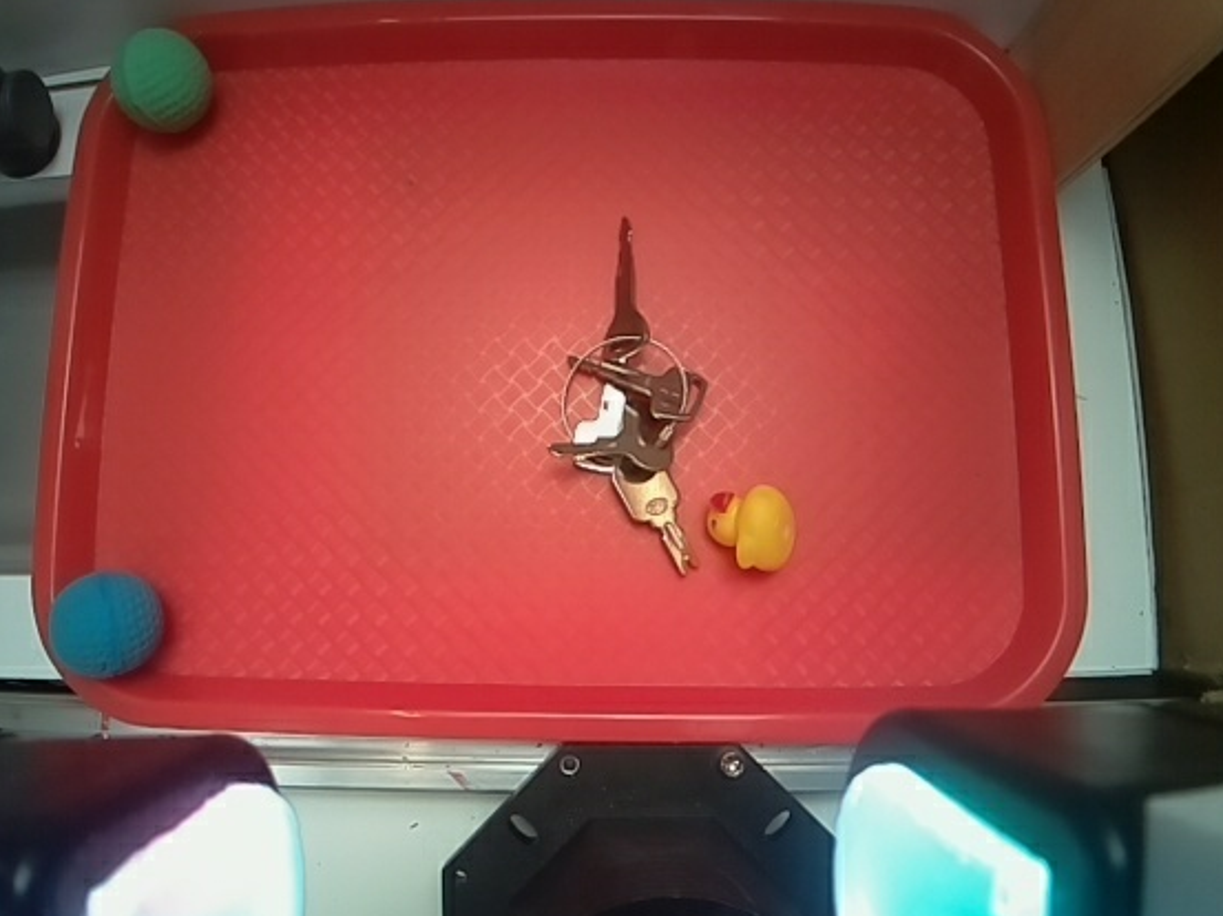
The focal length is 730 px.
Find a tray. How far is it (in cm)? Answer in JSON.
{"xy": [978, 308], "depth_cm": 31.5}
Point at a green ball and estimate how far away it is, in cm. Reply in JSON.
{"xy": [162, 78], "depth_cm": 32.0}
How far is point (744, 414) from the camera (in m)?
0.31
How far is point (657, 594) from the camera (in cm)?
30.5
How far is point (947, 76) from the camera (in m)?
0.32
